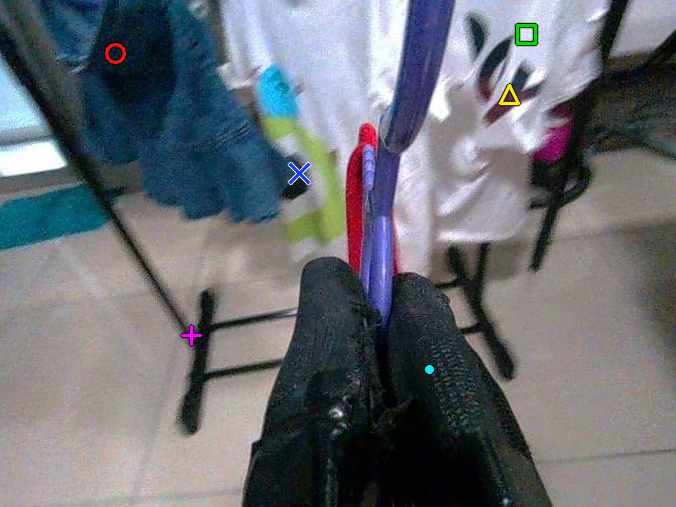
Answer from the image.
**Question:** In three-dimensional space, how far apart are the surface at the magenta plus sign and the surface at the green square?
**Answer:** Around 821 millimeters

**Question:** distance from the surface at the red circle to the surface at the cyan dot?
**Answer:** Around 564 millimeters

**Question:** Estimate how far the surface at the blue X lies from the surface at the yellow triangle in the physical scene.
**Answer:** Around 331 millimeters

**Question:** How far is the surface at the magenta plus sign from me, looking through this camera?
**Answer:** Around 934 millimeters

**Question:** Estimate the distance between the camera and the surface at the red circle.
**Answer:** Around 490 millimeters

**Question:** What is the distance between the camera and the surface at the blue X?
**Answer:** Around 696 millimeters

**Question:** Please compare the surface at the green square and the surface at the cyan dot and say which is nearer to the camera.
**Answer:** The surface at the cyan dot

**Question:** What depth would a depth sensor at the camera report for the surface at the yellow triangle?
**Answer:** Around 518 millimeters

